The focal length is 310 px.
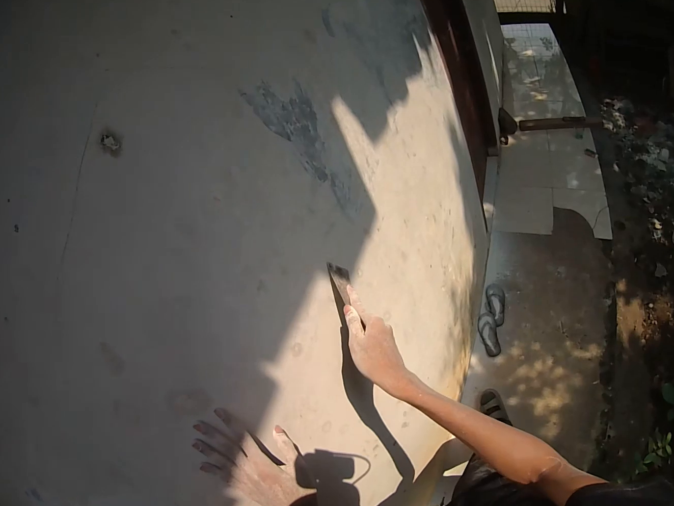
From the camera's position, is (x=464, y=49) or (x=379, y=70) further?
(x=464, y=49)

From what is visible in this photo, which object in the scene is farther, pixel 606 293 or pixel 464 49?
pixel 464 49

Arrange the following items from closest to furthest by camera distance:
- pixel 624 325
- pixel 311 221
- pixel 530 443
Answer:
pixel 530 443, pixel 311 221, pixel 624 325

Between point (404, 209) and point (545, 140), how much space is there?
2.09 metres

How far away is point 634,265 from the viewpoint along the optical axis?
59.66 inches

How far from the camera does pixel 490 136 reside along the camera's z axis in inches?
80.47

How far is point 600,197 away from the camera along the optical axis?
4.904ft

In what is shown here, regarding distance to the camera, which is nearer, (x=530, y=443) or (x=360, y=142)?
(x=530, y=443)

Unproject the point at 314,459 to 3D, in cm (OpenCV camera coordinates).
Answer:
(-5.0, 34.2, 44.3)

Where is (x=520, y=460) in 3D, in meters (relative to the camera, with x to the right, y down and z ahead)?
(0.215, 0.258, 0.274)

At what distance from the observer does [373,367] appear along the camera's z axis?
1.222 feet

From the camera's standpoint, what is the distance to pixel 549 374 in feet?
3.94

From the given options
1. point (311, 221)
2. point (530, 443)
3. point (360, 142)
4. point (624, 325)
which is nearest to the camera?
point (530, 443)

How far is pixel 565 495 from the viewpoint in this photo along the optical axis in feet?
0.61

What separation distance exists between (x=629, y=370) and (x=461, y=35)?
2286 millimetres

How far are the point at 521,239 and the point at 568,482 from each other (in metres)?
1.73

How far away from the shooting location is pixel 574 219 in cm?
154.1

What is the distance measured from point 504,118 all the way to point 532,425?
230.7 cm

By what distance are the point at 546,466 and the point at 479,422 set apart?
114mm

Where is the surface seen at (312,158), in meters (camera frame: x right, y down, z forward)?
(-0.037, -0.132, 0.429)

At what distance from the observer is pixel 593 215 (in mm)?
1454

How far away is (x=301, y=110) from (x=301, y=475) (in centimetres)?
46.1

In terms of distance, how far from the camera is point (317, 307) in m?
0.46
